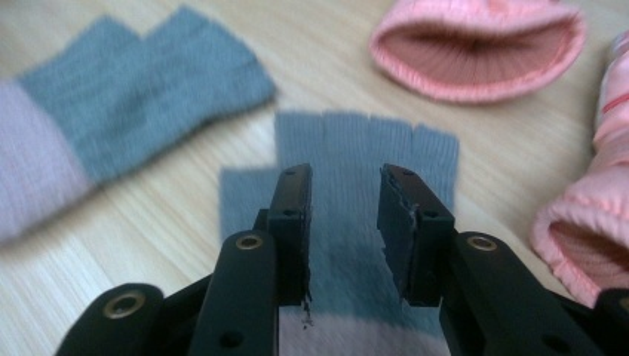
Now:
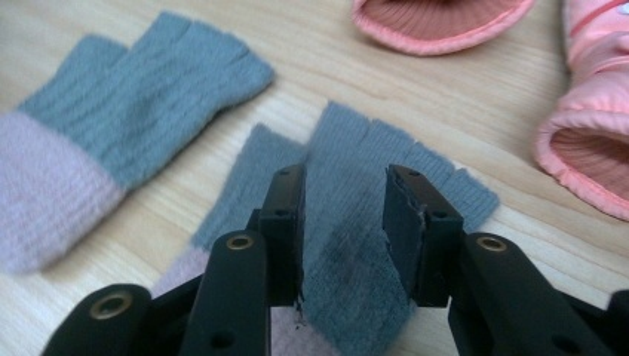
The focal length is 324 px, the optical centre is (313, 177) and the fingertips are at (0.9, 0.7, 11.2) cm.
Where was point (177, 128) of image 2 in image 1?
[161, 129]
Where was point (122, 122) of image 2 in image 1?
[108, 112]
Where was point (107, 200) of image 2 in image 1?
[72, 190]
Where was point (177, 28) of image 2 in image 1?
[191, 25]
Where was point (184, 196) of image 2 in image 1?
[153, 201]
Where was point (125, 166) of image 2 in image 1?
[99, 159]
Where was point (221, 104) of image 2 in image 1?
[211, 112]
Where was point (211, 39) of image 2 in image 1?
[222, 42]
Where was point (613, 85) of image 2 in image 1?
[627, 185]
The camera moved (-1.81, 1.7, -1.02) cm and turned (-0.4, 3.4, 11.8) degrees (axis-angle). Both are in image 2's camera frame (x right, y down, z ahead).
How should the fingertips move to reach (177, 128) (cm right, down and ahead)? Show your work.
Same point in image 1: (161, 129)
Lens distortion: small
Corrected for the turn = (161, 129) rotated by (0.4, -3.4, -11.8) degrees = (130, 160)
Parallax in x = 130 - 177 = -47 px
Pixels from centre = 130 - 313 = -183 px
Depth = (focal length · move right - pixels from centre · move ahead) / parallax = (324 · (-1.81) - (-183) · (-1.02)) / (-47) = (-586.44 - 186.66) / (-47) = -773.1 / (-47) = 16.4 cm
Right of the camera = (x - centre x) · depth / focal length = (177 - 313) · 16.4 / 324 = -6.9 cm
Down from the camera = (y - centre y) · depth / focal length = (128 - 177) · 16.4 / 324 = -2.5 cm
From the fingertips = (right, down, depth) - fingertips = (-6.9, -2.5, 16.4) - (0.9, 0.7, 11.2) = (-7.8, -3.2, 5.2) cm
If I closed now, would that point be between the fingertips? no
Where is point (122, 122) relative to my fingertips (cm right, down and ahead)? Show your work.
Same point in image 1: (108, 112)
Lens distortion: small
Corrected for the turn = (108, 112) rotated by (0.4, -3.4, -11.8) degrees = (70, 154)
Parallax in x = 70 - 122 = -52 px
Pixels from centre = 70 - 313 = -243 px
Depth = (focal length · move right - pixels from centre · move ahead) / parallax = (324 · (-1.81) - (-243) · (-1.02)) / (-52) = (-586.44 - 247.86) / (-52) = -834.3 / (-52) = 16.0 cm
Right of the camera ≈ -9.6 cm
Down from the camera ≈ -2.8 cm
From the fingertips = (right, down, depth) - fingertips = (-9.6, -2.8, 16.0) - (0.9, 0.7, 11.2) = (-10.5, -3.5, 4.8) cm
If I closed now, would that point be between the fingertips? no
